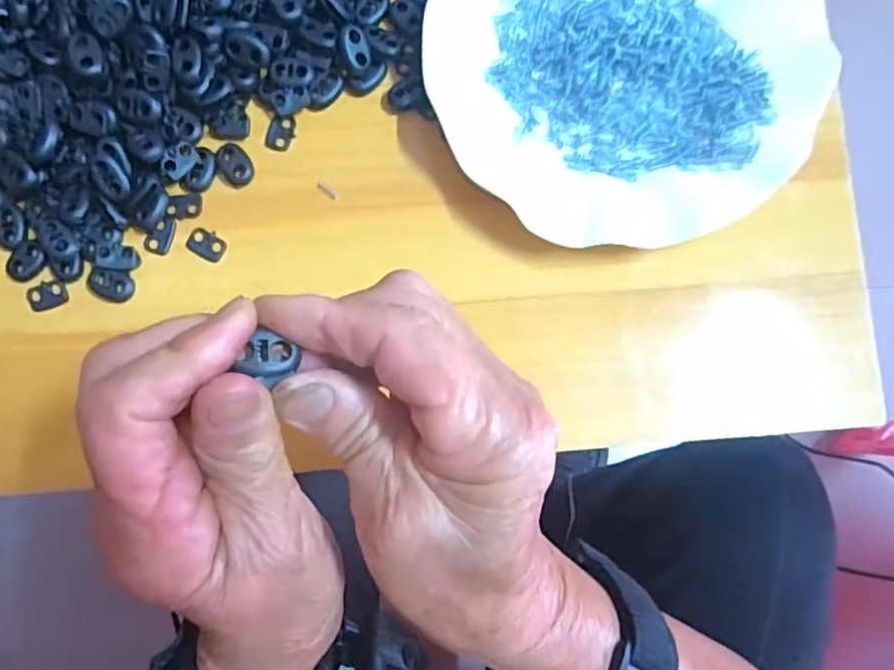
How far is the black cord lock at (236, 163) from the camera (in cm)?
31.0
